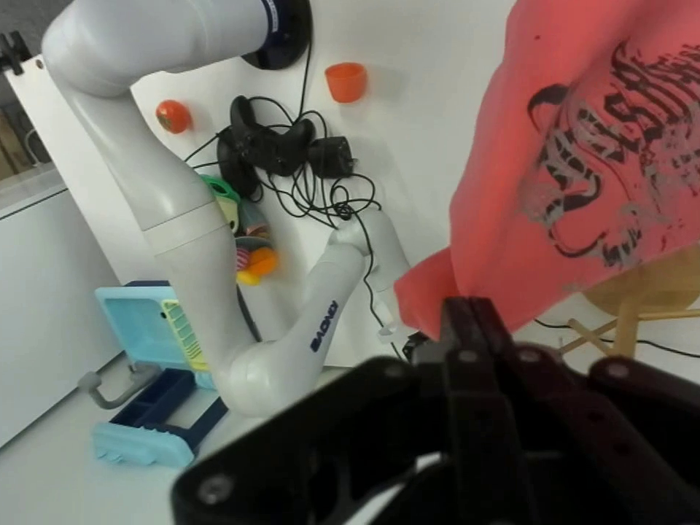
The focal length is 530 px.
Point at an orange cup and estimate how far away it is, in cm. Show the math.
Pixel: (345, 75)
Edge pixels: (327, 83), (367, 83)
Apparent size = 367 - 327 = 40 px
Physical size ≈ 5.7 cm
Depth = focal length · physical size / apparent size = 530 · 5.7 / 40 = 75.5 cm
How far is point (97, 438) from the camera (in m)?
1.086
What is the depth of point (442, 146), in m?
0.797
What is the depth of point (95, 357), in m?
1.447
